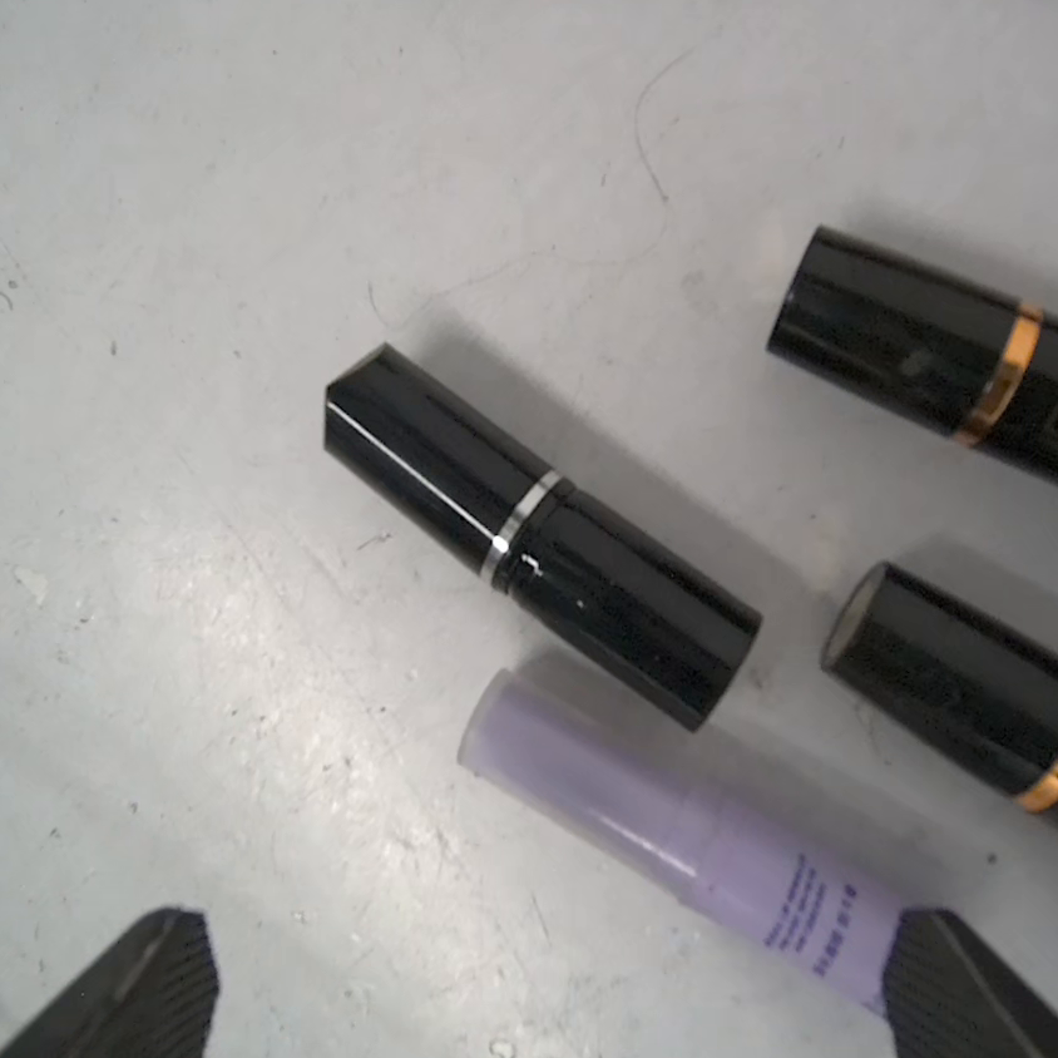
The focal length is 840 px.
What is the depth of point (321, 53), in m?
0.156
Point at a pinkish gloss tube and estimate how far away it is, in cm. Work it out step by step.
Position in the image: (745, 869)
Edge pixels: (664, 885), (719, 790)
Size in the image = √((719 - 664)² + (885 - 790)²) = 110 px
True size ≈ 1.6 cm
Depth = focal length × true size / size in the image = 840 × 1.6 / 110 = 12.2 cm
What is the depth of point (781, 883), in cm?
12.2
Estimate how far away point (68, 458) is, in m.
0.170
